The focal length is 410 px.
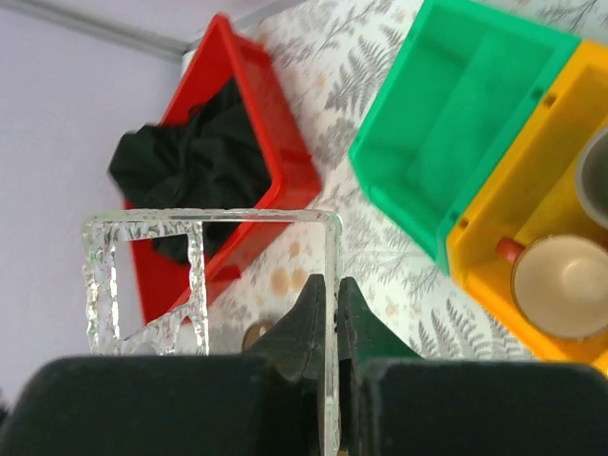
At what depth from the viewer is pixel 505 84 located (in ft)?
1.03

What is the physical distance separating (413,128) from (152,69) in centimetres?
65.3

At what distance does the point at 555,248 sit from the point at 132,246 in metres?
0.70

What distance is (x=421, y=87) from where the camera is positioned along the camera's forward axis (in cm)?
32.9

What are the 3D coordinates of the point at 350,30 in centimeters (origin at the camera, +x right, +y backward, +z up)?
(5.3, -46.3, 22.3)

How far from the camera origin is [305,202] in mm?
490

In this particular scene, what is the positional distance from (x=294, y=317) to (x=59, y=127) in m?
0.80

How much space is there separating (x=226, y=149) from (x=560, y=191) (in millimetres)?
363

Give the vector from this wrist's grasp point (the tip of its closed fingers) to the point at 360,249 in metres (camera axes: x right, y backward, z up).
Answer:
(0.050, -0.290, -0.003)

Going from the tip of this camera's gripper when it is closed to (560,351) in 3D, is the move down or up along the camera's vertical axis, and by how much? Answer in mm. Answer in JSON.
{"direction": "down", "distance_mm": 58}

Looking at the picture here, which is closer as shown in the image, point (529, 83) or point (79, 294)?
point (529, 83)

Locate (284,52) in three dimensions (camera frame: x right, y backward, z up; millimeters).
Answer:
(-25, -558, 236)

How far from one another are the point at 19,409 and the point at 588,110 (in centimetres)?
29.2

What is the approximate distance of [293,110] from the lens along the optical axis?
0.54 meters

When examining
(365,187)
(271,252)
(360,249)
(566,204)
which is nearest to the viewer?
(566,204)

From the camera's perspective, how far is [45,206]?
747 mm

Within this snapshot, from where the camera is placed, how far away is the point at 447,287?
356 millimetres

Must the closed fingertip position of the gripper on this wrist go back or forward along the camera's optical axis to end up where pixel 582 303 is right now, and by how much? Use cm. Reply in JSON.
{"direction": "forward", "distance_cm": 7.7}

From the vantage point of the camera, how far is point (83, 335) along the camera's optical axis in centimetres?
80.6

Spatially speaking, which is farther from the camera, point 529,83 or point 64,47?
point 64,47

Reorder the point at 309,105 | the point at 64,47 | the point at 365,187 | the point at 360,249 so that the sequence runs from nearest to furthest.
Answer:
1. the point at 365,187
2. the point at 360,249
3. the point at 309,105
4. the point at 64,47

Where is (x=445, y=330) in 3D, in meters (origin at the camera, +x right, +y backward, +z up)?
(0.126, -0.357, -0.091)

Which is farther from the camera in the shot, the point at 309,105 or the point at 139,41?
the point at 139,41

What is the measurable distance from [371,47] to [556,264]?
0.998ft

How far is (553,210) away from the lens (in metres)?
0.29

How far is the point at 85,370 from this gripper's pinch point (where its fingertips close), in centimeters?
11.8

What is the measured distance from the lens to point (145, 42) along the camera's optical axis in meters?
0.80
